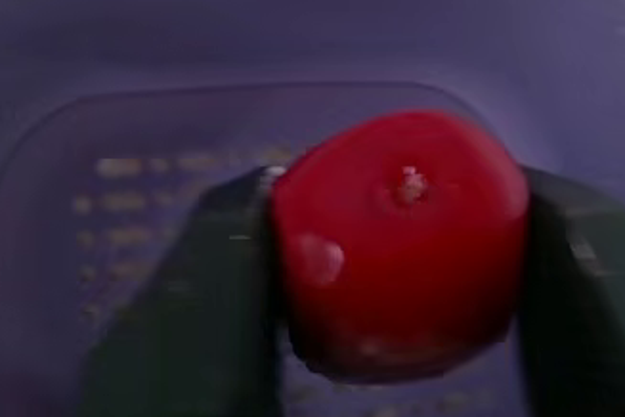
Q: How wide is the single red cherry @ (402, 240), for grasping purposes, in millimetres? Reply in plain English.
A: The estimated width of the single red cherry @ (402, 240) is 26 mm.
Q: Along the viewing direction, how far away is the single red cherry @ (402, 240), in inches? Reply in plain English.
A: In this image, the depth of the single red cherry @ (402, 240) is roughly 3.0 in.
